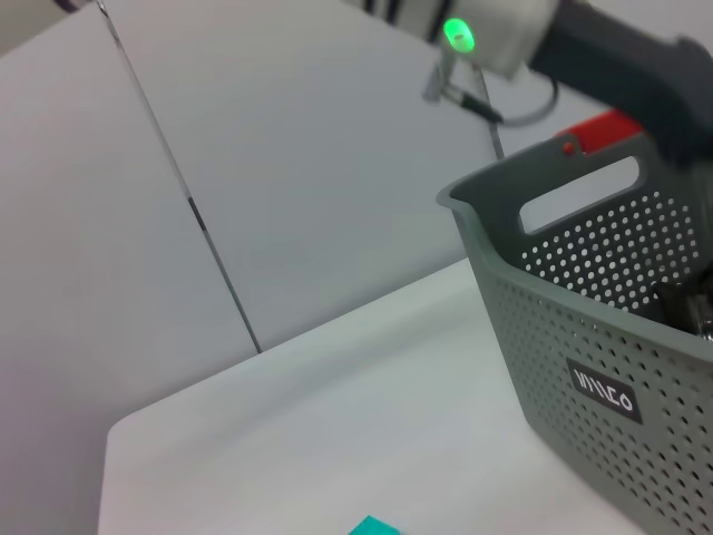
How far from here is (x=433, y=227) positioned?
0.91 metres

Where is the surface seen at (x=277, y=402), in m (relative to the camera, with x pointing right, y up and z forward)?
(-0.088, -0.137, 0.703)

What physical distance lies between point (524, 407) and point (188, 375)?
52.1 cm

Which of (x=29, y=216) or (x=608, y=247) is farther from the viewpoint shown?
(x=29, y=216)

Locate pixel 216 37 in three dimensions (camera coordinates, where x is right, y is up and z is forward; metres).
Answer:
(-0.168, 0.269, 0.781)

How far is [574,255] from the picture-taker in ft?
1.73

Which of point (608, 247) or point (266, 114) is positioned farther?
point (266, 114)

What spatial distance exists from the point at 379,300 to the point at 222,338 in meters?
0.21

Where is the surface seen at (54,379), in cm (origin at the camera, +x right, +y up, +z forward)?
(-38.1, -13.3, 84.0)

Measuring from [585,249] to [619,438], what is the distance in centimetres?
20.5

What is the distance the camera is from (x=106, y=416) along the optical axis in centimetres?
86.9

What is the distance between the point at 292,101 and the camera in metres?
0.82

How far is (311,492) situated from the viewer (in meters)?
0.54

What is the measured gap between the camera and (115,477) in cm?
68.8

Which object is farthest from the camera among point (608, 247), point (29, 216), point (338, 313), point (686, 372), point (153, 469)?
point (338, 313)

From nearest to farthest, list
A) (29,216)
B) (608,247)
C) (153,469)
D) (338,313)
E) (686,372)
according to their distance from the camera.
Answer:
(686,372) < (608,247) < (153,469) < (29,216) < (338,313)

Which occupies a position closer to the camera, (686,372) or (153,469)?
(686,372)

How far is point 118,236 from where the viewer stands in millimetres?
815

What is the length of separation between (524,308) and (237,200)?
514 mm

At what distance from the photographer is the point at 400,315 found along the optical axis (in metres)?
0.80

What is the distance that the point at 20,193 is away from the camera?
775 millimetres

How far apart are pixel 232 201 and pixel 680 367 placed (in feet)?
2.10

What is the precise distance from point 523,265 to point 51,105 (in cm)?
55.8
